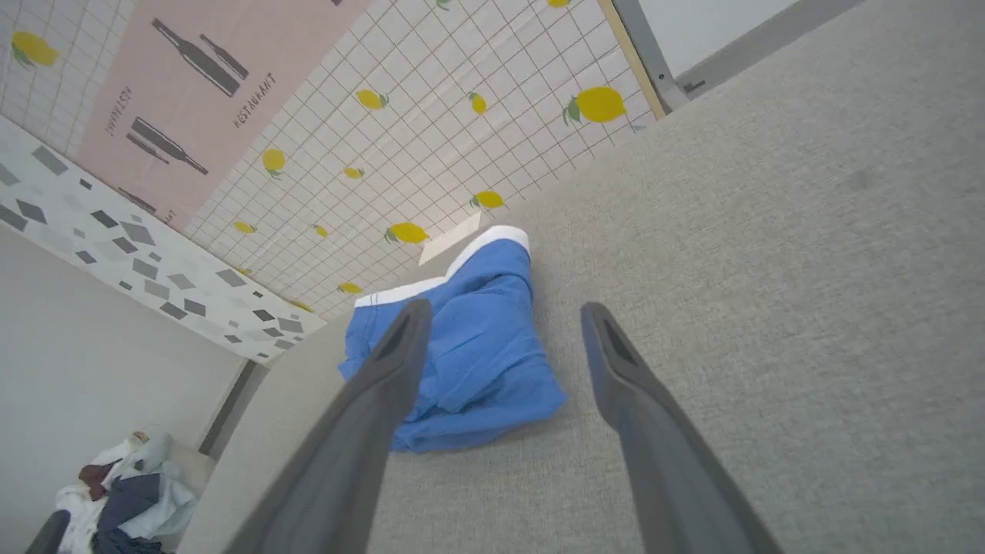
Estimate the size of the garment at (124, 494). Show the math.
Actual size ≈ 12.5 cm
Edges: (116, 480), (136, 515)
Size in pixels = √((136 − 116)² + (515 − 480)²) = 40 px
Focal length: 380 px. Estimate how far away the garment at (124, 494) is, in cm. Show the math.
Distance = focal length × actual size ÷ size in pixels = 380 × 12.5 ÷ 40 = 118.8 cm
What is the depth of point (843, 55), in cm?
24.1
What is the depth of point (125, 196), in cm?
104.7
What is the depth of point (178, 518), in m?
1.19
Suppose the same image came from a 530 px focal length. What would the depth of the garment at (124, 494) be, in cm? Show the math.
Distance = focal length × actual size ÷ size in pixels = 530 × 12.5 ÷ 40 = 165.6 cm
